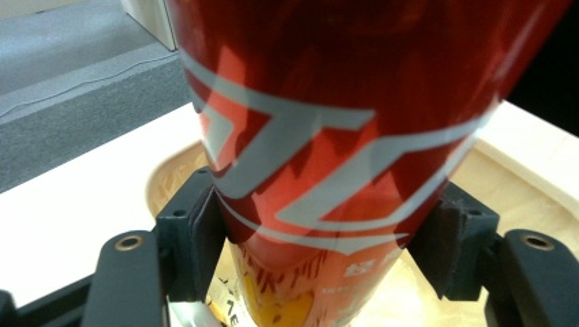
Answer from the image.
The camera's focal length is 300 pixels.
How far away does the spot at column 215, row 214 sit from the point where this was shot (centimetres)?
8.4 cm
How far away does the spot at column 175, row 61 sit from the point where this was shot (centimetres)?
147.8 cm
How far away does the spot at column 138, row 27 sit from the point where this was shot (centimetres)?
165.3 cm
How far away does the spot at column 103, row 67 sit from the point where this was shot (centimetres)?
142.0 cm
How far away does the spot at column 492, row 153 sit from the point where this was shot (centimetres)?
14.7 cm
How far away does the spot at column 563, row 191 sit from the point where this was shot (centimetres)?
13.0 cm
